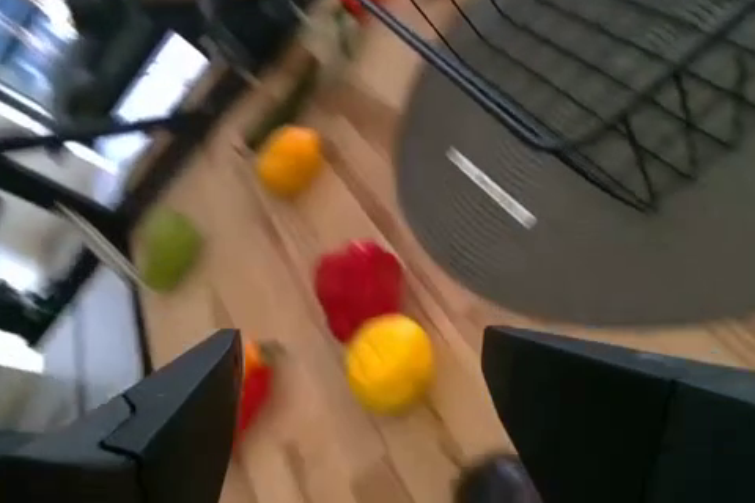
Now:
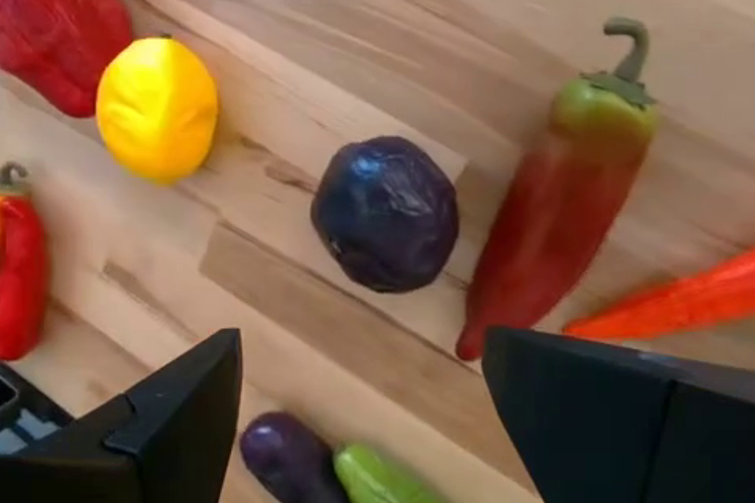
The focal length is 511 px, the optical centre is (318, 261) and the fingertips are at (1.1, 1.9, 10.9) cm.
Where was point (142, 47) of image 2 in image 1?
[399, 321]
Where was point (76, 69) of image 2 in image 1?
[354, 314]
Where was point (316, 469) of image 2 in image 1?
out of view
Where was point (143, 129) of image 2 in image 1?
[374, 368]
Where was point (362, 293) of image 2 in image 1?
out of view
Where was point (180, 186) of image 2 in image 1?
[372, 418]
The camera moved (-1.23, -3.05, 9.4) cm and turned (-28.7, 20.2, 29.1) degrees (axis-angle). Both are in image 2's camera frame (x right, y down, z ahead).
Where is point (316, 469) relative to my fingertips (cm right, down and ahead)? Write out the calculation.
Match in image 1: out of view, so can't triangulate
Depth ≈ 28.4 cm
Right of the camera = (x - centre x) × depth / focal length = (316 - 318) × 28.4 / 511 = -0.1 cm
Down from the camera = (y - centre y) × depth / focal length = (469 - 261) × 28.4 / 511 = 11.6 cm
From the fingertips = (right, down, depth) - fingertips = (-0.1, 11.6, 28.4) - (1.1, 1.9, 10.9) = (-1.2, 9.7, 17.5) cm
Between the fingers? no
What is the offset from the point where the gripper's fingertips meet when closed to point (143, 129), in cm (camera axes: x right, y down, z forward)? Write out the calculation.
Match in image 1: (374, 368)
Lens distortion: small
With the camera's turn undone = (374, 368) rotated by (28.7, -20.2, -29.1) degrees = (174, 119)
Shift in x = 174 - 143 = 31 px
Pixels from centre = 174 - 318 = -144 px
Depth = (focal length × move right - pixels from centre × move ahead) / shift = (511 × (-1.23) - (-144) × 9.4) / 31 = (-628.53 - (-1353.6)) / 31 = 725.07 / 31 = 23.4 cm
Right of the camera = (x - centre x) × depth / focal length = (143 - 318) × 23.4 / 511 = -8.0 cm
Down from the camera = (y - centre y) × depth / focal length = (129 - 261) × 23.4 / 511 = -6.0 cm
From the fingertips = (right, down, depth) - fingertips = (-8.0, -6.0, 23.4) - (1.1, 1.9, 10.9) = (-9.1, -7.9, 12.5) cm
Between the fingers? no
